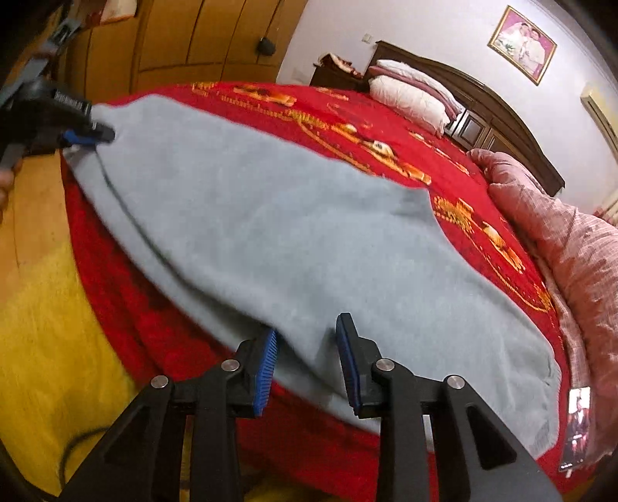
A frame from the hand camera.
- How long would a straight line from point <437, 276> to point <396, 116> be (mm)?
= 1213
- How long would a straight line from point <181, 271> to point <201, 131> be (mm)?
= 168
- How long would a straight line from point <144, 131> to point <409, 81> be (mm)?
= 1583
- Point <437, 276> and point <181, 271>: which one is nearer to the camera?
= point <181, 271>
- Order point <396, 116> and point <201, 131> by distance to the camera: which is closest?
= point <201, 131>
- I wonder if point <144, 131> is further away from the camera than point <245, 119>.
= Nope
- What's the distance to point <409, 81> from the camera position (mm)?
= 1103
